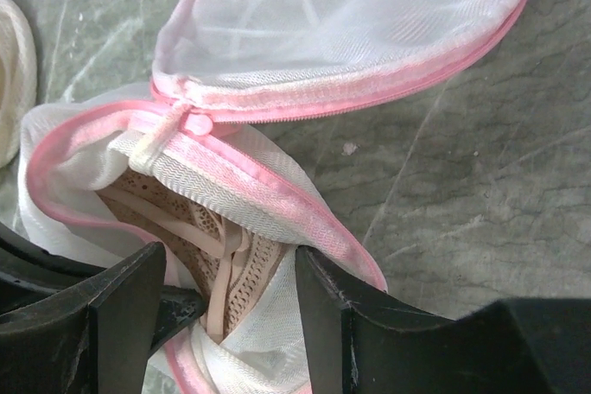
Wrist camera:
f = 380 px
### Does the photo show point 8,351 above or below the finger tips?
below

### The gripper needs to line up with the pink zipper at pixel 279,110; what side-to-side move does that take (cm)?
right 1.8 centimeters

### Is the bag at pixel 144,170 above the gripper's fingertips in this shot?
yes

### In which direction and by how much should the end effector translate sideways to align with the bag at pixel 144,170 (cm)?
left 3.2 centimeters

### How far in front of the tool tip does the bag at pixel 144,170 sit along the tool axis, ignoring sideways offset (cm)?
1.9 centimeters

